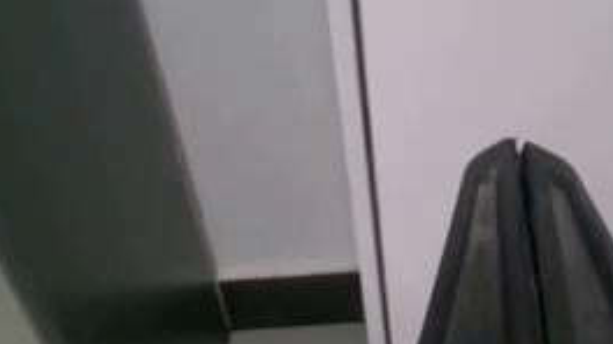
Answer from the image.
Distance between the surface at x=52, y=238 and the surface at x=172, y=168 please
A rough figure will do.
roughly 20 centimeters
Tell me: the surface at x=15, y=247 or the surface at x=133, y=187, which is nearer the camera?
Looks like the surface at x=15, y=247.
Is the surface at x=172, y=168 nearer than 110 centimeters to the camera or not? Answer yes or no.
yes
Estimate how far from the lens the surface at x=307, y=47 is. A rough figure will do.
It's 56 centimeters away.
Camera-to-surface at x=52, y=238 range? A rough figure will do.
Estimated at 40 centimeters.
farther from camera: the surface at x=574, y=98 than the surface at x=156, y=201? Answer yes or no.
no
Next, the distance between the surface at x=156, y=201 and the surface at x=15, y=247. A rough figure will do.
They're about 19 centimeters apart.
